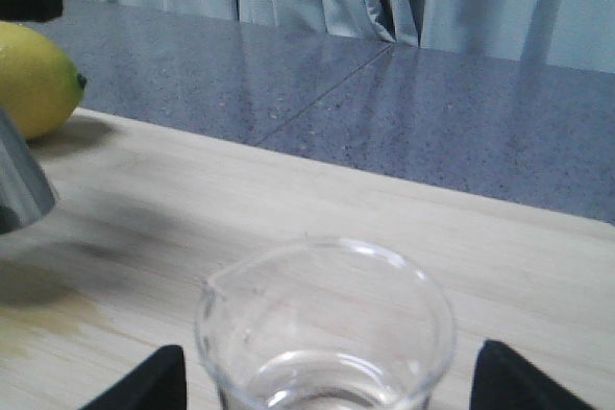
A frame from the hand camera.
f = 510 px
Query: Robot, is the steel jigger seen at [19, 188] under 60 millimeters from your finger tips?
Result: no
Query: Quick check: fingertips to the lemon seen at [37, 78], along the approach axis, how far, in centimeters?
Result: 17.5 centimeters
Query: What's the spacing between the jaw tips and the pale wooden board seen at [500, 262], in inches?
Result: 4.5 inches
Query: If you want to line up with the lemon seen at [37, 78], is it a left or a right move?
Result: left
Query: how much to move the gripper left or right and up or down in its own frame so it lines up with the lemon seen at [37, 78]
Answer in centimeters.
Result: 15.0 centimeters left / 5.6 centimeters up
